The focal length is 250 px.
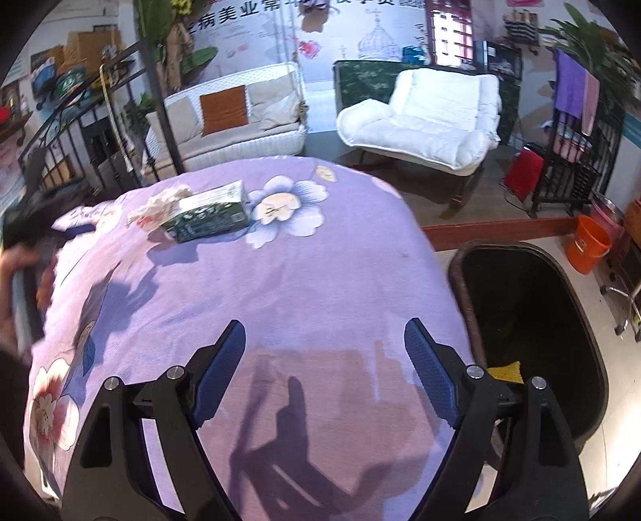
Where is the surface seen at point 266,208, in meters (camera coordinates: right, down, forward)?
(-0.079, -0.069, 0.323)

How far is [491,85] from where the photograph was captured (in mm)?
1020

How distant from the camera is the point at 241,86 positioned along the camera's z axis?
1.343 metres

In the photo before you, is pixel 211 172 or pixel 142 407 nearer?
pixel 142 407

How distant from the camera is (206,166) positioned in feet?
3.985

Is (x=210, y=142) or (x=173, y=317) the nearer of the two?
(x=173, y=317)

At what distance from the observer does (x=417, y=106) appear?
4.390ft

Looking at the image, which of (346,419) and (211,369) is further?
(346,419)

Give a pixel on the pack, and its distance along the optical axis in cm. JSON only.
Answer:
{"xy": [208, 212], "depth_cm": 27.4}

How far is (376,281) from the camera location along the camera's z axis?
0.714ft

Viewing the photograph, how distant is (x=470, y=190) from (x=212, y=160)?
149.4 centimetres

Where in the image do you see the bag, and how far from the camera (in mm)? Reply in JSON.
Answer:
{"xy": [160, 204], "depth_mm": 229}

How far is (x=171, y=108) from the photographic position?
4.244 feet

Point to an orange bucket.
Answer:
[589,244]

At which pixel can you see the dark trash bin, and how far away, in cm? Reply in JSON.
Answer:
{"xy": [528, 328], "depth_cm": 29.5}

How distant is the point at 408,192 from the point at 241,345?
4.196ft

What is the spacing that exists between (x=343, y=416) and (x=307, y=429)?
24 millimetres

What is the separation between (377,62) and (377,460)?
2.259m

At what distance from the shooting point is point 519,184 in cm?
112.9

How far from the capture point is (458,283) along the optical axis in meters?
0.248

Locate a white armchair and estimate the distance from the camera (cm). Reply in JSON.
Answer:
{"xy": [424, 120], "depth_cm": 125.4}

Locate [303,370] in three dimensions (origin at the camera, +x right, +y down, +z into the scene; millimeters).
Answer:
(-16, 78, 162)

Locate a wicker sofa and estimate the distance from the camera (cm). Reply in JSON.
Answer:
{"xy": [234, 148], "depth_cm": 117.6}
